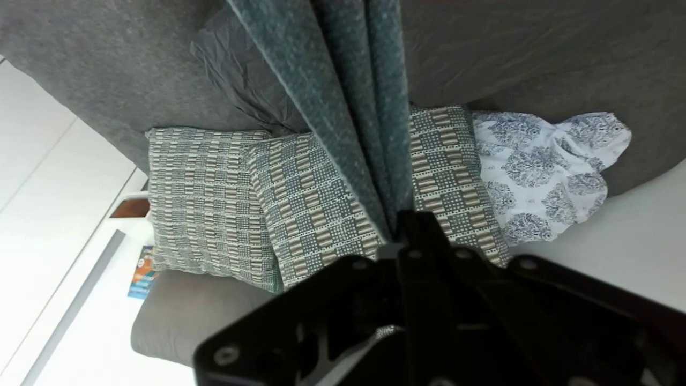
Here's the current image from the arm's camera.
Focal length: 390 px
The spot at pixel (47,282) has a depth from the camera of 1898 mm.
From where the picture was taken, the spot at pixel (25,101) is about 1908 mm away.
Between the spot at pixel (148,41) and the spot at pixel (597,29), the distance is 839 mm.
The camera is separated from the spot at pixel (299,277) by 741 mm.
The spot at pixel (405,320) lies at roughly 90 mm from the camera.
